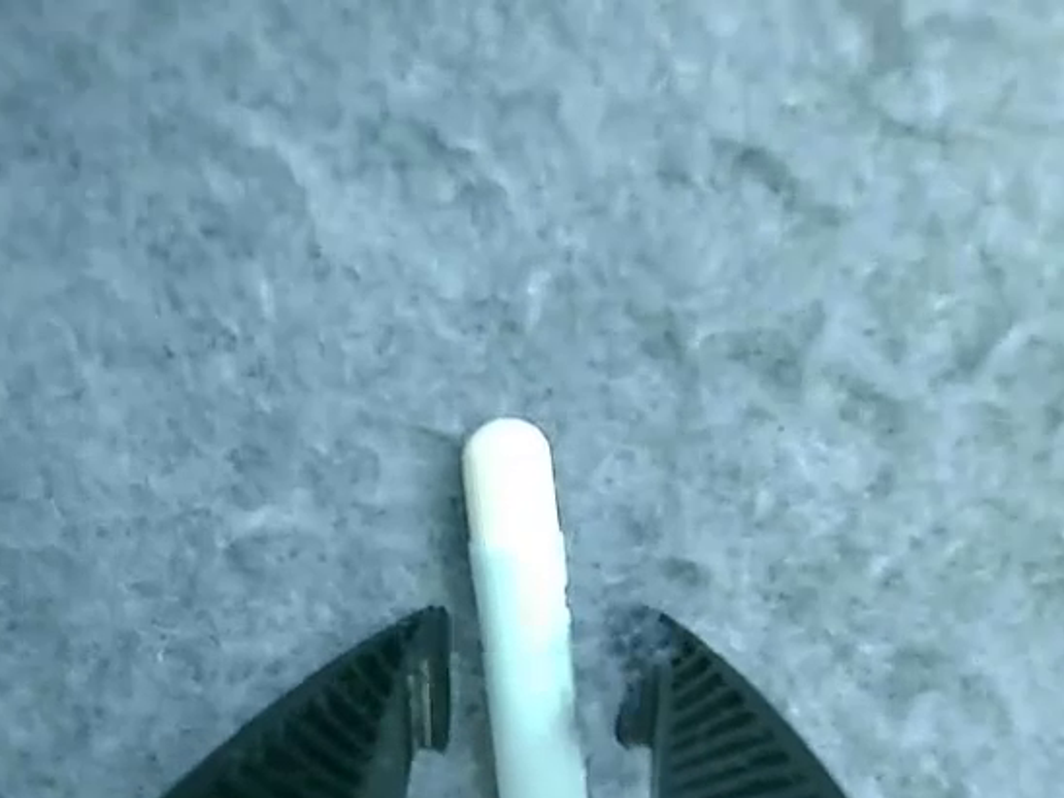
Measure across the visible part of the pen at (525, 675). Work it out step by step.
Actual size ≈ 1.1 cm
Opposite edges: (486, 679), (571, 672)
Size in the image = √((571 - 486)² + (679 - 672)²) = 85 px
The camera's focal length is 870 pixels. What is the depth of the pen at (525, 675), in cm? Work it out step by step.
Distance = focal length · actual size / size in the image = 870 · 1.1 / 85 = 11.3 cm
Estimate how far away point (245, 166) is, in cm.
10.9
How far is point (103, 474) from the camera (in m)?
0.12
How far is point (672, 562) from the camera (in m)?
0.12
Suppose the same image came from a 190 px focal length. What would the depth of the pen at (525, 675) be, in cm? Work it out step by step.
Distance = focal length · actual size / size in the image = 190 · 1.1 / 85 = 2.5 cm
